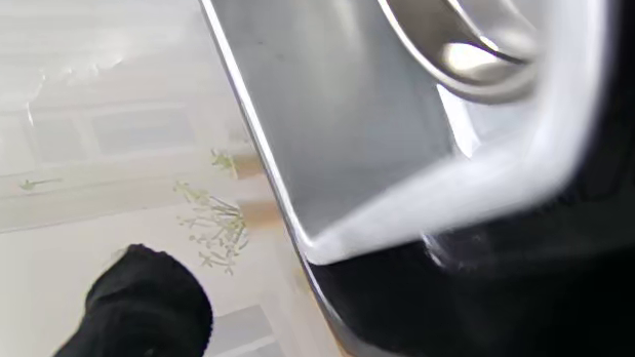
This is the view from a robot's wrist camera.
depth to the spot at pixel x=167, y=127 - 619 mm.
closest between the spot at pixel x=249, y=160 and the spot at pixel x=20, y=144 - The spot at pixel x=20, y=144.
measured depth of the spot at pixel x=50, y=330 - 489 mm.
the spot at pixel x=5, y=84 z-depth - 574 mm.
